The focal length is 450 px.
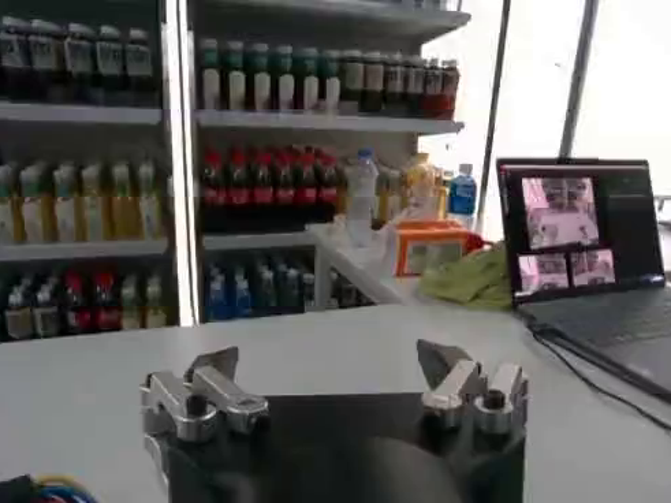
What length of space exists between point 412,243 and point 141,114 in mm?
834

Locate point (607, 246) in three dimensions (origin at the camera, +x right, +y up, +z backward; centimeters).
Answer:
(47.3, 0.8, -79.8)

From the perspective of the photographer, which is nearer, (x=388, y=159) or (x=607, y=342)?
(x=607, y=342)

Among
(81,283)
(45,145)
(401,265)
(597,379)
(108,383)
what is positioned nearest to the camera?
(108,383)

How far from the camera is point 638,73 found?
2540 mm

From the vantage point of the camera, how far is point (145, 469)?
0.355 metres

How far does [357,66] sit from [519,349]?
1067mm

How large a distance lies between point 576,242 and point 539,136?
1851mm

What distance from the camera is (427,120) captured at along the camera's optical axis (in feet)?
5.010

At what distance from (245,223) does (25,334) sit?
68.3cm

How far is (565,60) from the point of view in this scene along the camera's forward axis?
92.31 inches

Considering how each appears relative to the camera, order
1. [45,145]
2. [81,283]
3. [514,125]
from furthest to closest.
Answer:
1. [514,125]
2. [45,145]
3. [81,283]

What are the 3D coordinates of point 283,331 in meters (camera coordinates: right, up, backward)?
(-0.072, -0.109, -0.615)

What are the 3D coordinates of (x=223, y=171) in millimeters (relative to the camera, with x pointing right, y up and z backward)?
(-335, 238, -1342)

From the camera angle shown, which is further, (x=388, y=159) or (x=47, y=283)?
(x=388, y=159)

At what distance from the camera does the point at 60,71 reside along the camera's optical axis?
45.08 inches

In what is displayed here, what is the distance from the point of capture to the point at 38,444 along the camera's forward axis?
0.373m

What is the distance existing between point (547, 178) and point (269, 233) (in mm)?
815

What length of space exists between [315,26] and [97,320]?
46.69 inches

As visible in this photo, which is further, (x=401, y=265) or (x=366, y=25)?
(x=366, y=25)

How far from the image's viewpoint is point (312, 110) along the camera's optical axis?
1396 mm

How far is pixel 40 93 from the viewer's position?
3.781 ft

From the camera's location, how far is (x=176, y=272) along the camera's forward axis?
122.8cm
